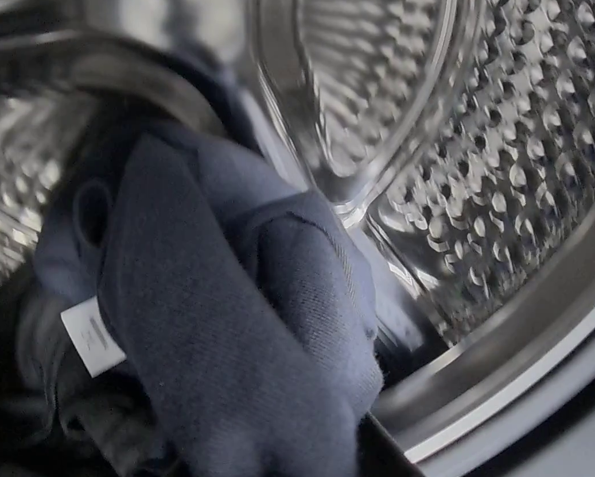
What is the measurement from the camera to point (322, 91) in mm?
227

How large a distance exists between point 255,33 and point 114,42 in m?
0.088

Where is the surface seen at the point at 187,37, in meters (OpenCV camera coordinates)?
(-0.067, -0.123, 0.151)

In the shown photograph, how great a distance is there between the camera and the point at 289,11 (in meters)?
0.164

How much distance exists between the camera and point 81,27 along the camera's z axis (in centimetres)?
12.2

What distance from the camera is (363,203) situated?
12.75 inches

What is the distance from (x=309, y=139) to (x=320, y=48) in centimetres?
7.6

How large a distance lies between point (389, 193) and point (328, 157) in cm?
8.0

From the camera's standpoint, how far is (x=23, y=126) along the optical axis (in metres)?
0.143

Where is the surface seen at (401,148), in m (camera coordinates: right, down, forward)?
(0.110, -0.094, 0.296)

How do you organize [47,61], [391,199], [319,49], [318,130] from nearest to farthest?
[47,61]
[319,49]
[318,130]
[391,199]

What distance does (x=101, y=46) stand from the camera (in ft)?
0.445

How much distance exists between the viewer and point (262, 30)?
0.539ft

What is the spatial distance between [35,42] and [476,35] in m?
0.338

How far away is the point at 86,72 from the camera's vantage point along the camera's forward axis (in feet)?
0.464

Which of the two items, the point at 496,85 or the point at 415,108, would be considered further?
the point at 415,108

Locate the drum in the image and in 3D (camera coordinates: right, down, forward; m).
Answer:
(483, 15), at (0.167, -0.194, 0.195)

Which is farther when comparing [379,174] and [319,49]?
[379,174]

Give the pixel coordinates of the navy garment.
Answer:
(231, 337)
